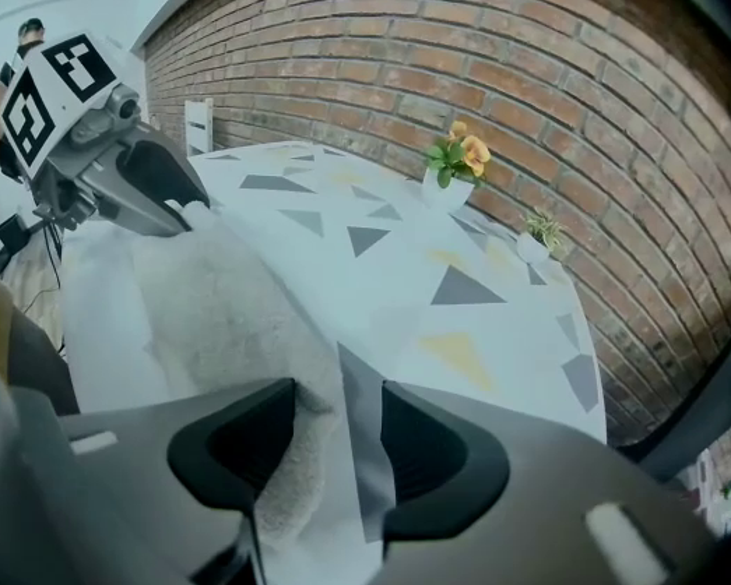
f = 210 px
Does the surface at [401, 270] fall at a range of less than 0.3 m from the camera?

Yes

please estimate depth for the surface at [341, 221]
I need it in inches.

Approx. 9.9 in

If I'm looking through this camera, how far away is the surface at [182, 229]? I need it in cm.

Approx. 13.1 cm

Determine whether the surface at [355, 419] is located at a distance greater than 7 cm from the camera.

Yes

